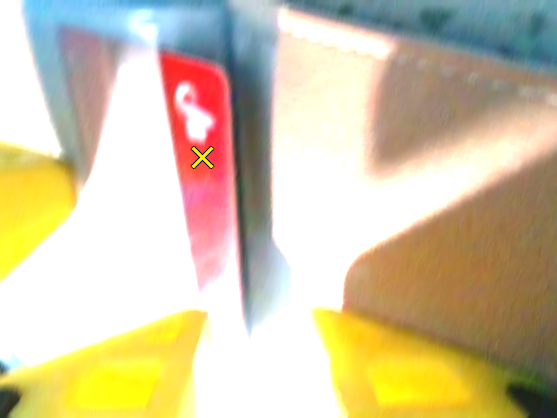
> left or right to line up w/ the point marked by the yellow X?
left
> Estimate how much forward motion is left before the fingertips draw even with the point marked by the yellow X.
0.017 m
